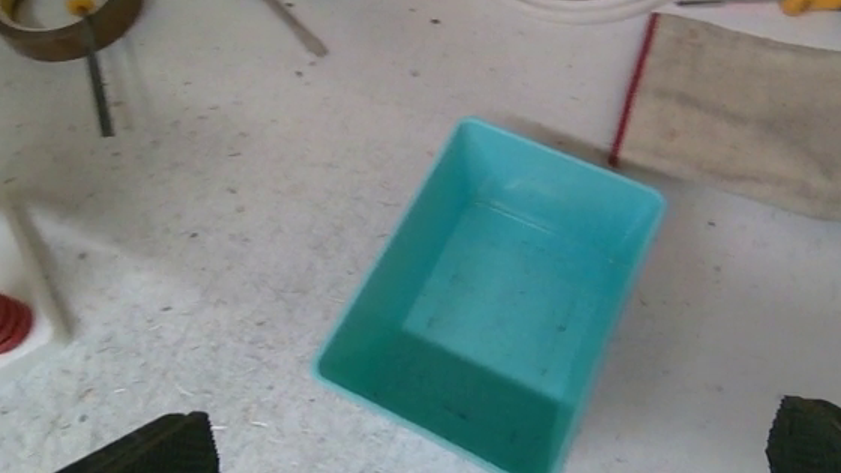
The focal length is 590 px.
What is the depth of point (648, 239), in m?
0.261
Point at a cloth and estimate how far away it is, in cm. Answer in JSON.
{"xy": [826, 134], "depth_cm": 34.2}
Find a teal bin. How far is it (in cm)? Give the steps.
Position in the image: (475, 329)
Edge pixels: (428, 434), (575, 160)
Apparent size = √((575 − 428)² + (434 − 160)²) = 311 px
True size ≈ 15.4 cm
Depth = focal length × true size ÷ apparent size = 590 × 15.4 ÷ 311 = 29.2 cm
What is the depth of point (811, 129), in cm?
34.4
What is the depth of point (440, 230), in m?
0.315
